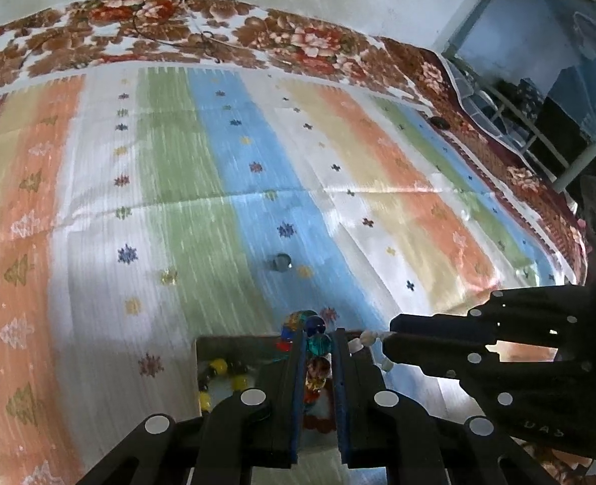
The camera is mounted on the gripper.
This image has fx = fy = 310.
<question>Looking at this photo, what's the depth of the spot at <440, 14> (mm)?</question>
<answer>I'd say 1030 millimetres.</answer>
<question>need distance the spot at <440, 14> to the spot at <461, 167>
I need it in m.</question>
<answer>Roughly 0.922 metres in a straight line.</answer>
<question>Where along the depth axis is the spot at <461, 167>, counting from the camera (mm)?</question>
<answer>Roughly 755 millimetres from the viewpoint.</answer>
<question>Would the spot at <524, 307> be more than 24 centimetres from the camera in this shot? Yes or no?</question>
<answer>No.</answer>
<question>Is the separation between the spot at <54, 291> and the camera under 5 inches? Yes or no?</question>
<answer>No.</answer>
